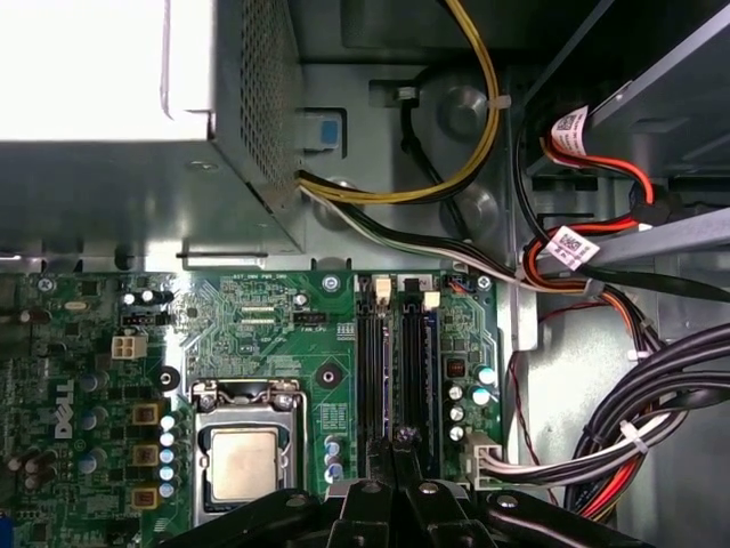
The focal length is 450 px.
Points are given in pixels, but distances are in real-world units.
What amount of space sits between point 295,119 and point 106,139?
5.09 inches

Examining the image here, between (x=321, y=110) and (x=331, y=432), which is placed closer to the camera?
(x=331, y=432)

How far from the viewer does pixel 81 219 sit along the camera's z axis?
0.136 metres

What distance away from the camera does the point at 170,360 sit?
0.209 meters

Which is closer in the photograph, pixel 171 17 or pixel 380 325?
pixel 171 17

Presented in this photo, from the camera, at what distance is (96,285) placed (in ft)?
0.688

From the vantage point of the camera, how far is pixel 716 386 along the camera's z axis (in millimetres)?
146

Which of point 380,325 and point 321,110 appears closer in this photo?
point 380,325

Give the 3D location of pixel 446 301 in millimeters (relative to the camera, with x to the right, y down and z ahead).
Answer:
(39, 11, 215)

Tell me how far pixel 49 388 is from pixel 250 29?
0.191m

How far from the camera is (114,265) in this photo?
217mm

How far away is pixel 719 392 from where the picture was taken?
148 mm

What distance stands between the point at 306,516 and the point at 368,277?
0.403 feet

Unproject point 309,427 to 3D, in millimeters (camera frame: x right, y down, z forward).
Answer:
(-26, 69, 209)

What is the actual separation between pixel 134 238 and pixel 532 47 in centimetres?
19.7

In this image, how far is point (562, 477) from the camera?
0.164 metres

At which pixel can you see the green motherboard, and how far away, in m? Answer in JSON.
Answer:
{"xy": [252, 309], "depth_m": 0.212}

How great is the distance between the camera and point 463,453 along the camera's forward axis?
0.654ft
